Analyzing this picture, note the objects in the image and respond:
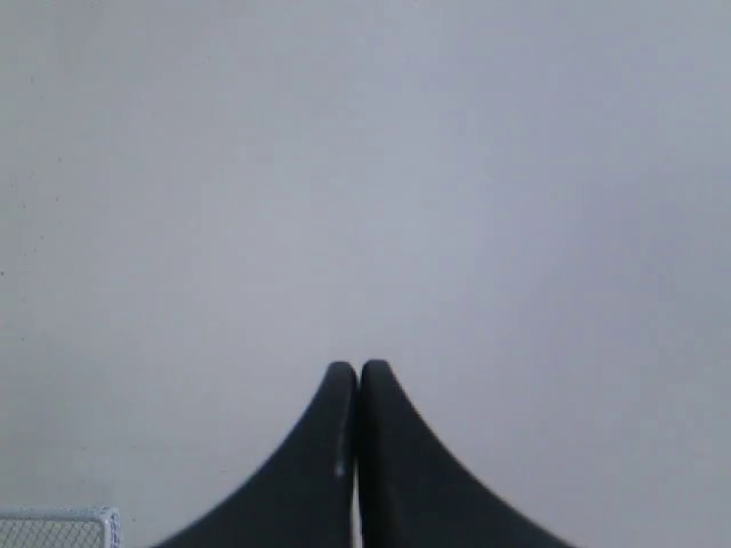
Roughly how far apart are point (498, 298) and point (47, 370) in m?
0.542

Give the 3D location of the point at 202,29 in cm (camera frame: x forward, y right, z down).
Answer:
(68.7, -19.5, -26.9)

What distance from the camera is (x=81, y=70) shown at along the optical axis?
2.250 feet

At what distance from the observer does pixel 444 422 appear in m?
0.669

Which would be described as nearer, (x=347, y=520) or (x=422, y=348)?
(x=347, y=520)

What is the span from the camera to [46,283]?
677 millimetres

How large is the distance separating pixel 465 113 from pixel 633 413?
1.335 ft

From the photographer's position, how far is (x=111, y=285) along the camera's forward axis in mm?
676

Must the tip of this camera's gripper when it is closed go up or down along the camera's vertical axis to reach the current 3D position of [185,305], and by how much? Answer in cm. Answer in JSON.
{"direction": "down", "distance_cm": 3.3}

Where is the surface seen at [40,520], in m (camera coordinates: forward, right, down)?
(0.541, -0.309, 0.257)

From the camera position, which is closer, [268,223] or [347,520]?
[347,520]

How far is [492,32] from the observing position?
68.5 centimetres

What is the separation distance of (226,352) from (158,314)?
0.093 m

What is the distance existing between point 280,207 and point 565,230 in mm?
343

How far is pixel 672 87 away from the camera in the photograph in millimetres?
682

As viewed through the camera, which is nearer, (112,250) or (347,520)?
(347,520)

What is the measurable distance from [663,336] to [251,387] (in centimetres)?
49.0

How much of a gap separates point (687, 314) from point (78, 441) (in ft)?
2.407

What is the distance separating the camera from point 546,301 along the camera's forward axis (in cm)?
67.2

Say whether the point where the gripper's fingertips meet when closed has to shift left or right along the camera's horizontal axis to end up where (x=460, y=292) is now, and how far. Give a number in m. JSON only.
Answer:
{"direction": "right", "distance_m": 0.116}

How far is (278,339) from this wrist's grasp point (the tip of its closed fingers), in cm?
56.7

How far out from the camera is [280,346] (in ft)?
2.206

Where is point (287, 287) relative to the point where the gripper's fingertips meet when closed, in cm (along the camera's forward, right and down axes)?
(55.4, -9.2, 1.1)

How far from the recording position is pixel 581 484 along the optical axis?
2.188 feet

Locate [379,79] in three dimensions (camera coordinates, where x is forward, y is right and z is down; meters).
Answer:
(0.683, 0.019, -0.208)
